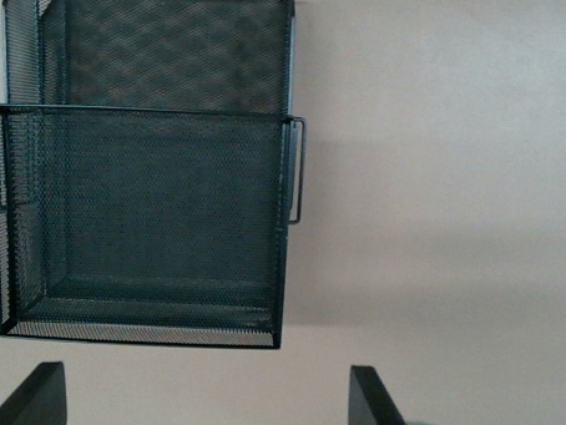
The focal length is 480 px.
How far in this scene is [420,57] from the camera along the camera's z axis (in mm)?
534

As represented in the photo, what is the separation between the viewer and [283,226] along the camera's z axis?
1.368ft

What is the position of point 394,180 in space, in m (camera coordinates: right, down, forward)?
(0.124, -0.037, 0.555)

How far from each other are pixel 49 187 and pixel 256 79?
25.0 cm

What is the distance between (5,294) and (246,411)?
1.053 ft

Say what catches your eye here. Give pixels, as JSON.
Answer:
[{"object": "black wire mesh basket", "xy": [147, 150]}]

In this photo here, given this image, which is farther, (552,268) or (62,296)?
(552,268)

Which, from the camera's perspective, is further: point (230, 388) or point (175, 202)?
point (230, 388)

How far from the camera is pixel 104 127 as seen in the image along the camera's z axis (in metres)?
0.519

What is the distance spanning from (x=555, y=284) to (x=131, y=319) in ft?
1.583

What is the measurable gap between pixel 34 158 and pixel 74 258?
0.143m

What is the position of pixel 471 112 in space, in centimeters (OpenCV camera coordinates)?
(20.8, -11.1, 54.8)

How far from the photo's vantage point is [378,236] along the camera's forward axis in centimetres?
56.4

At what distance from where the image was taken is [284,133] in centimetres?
40.7

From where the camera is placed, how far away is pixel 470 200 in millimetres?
565

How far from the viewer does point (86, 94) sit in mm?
511

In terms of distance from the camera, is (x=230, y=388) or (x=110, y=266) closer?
(x=110, y=266)

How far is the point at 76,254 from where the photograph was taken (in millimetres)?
539
